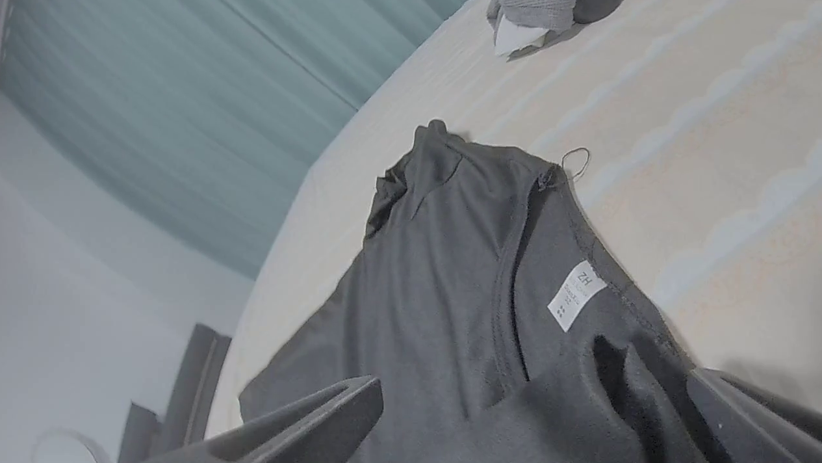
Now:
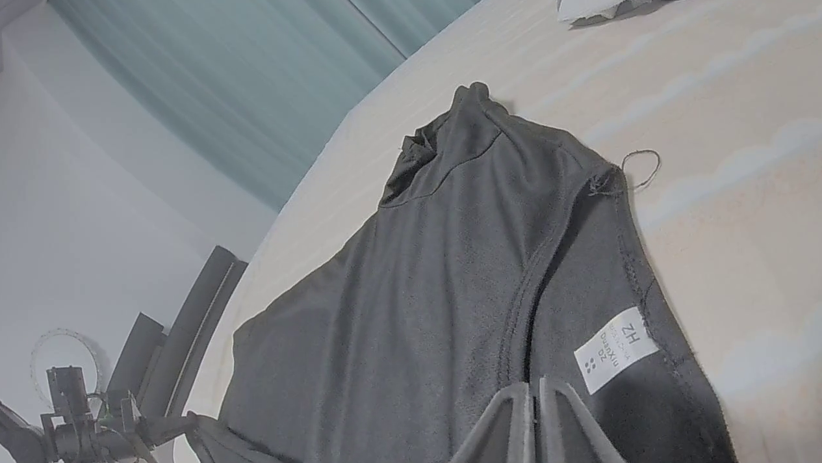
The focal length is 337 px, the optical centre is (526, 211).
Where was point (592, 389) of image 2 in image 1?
[566, 327]
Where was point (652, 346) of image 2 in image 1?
[602, 283]
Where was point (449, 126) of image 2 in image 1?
[416, 161]
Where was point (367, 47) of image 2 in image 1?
[319, 102]
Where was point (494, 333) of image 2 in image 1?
[484, 311]
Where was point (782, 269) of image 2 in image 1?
[686, 208]
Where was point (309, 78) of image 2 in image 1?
[266, 141]
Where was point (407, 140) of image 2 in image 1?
[379, 180]
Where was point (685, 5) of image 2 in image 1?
[599, 26]
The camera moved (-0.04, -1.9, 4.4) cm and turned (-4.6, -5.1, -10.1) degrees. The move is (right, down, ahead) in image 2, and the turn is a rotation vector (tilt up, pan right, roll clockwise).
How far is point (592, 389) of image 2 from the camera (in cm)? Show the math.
In image 1: (566, 327)
Lens distortion: too large to triangulate
Depth by eye ≈ 11.3 cm
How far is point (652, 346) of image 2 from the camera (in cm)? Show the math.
In image 1: (602, 283)
Lens distortion: too large to triangulate
Depth by eye ≈ 11.0 cm
